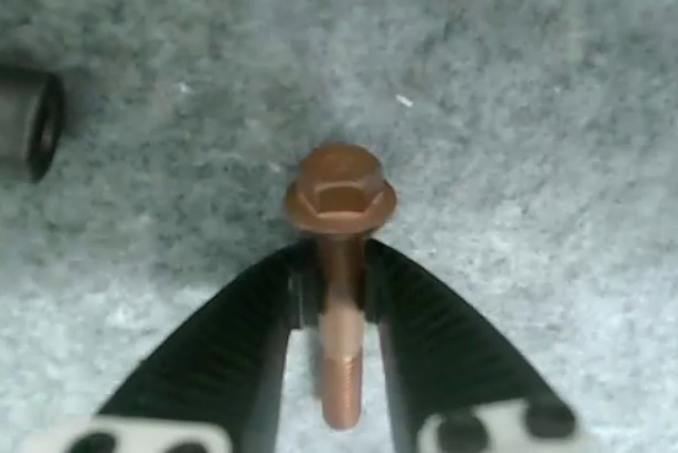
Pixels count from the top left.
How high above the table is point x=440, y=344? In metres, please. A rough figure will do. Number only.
0.03
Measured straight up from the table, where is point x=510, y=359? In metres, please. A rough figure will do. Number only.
0.04
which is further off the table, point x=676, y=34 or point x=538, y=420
point x=538, y=420
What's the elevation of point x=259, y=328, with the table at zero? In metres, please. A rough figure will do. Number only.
0.02
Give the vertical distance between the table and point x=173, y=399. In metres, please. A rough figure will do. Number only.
0.04
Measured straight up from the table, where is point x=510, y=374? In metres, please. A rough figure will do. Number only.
0.04
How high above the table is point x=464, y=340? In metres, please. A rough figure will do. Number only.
0.03
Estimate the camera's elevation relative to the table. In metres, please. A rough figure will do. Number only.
0.10
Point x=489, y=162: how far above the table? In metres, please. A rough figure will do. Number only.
0.00
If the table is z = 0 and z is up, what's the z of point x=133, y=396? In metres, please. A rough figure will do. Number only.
0.03
